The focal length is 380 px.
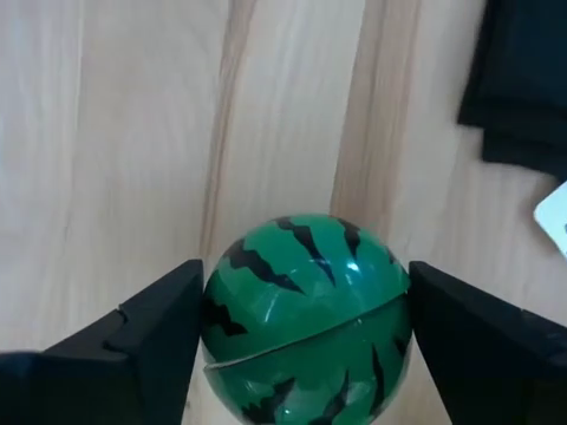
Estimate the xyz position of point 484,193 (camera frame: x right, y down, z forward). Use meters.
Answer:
(0.080, -0.008, 0.152)

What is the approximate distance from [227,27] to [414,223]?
9.9 centimetres

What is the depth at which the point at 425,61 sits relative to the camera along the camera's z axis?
139 mm

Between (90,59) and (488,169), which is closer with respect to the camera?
(90,59)

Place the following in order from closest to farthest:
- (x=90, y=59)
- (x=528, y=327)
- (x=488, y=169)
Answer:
(x=528, y=327) < (x=90, y=59) < (x=488, y=169)

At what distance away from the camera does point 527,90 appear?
13.5cm

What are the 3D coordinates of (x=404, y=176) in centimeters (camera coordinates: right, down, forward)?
(4.6, -1.4, 14.6)

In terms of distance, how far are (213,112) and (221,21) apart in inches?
1.18

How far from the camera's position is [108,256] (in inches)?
5.45

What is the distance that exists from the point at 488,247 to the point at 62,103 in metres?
0.17

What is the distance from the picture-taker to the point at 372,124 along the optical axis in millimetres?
141

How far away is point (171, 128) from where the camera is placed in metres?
0.13

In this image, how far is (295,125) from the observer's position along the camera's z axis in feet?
0.45

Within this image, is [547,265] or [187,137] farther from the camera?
[547,265]

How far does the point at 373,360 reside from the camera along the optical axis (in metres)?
0.08

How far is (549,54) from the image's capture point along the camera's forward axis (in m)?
0.13

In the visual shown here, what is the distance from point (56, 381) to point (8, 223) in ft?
0.38

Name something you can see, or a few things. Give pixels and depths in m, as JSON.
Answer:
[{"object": "dark green striped ball", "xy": [304, 318], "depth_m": 0.080}]
